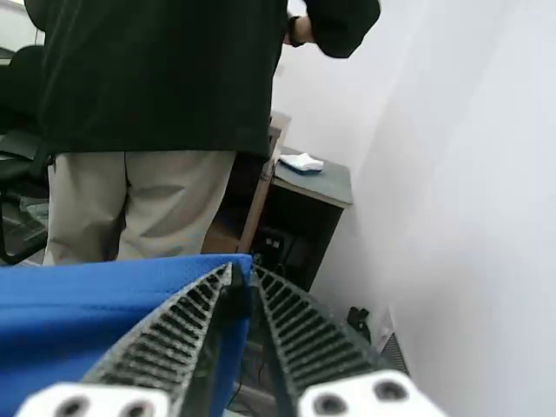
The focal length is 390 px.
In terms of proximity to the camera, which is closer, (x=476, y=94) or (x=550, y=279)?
(x=550, y=279)

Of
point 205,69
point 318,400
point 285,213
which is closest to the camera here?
point 318,400

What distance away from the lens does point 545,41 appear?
840 millimetres

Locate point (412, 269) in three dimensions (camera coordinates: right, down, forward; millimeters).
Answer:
(399, 192, 1133)

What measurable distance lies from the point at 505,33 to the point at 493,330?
71.1cm

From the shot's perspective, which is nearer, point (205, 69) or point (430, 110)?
point (205, 69)

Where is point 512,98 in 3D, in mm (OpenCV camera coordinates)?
(543, -237, 900)

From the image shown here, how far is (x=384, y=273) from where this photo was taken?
4.204 ft

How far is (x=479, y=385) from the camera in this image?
79.7 centimetres

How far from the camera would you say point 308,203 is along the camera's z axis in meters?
1.342

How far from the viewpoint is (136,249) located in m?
0.752

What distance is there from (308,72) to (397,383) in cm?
149.6

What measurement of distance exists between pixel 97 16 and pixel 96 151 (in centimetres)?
19.6

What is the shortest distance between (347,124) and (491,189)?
2.340 feet

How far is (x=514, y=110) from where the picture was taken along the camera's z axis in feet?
2.900

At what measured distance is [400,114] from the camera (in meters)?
1.413

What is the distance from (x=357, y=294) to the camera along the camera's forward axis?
1.425m

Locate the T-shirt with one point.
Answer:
(105, 322)
